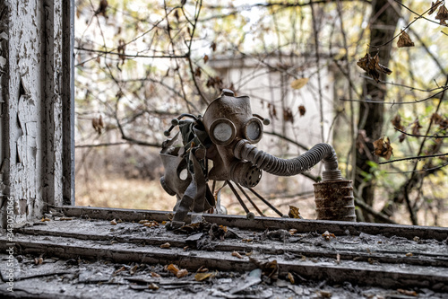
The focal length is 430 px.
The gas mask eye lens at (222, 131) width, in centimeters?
Probably around 6.2 centimeters.
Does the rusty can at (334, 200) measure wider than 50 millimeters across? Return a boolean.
true
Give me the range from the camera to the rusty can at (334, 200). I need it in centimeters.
Estimated at 110.1 centimeters.
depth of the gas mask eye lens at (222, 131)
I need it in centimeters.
Looks like 103.4 centimeters.
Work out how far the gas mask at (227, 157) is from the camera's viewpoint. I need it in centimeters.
Roughly 107.6 centimeters.
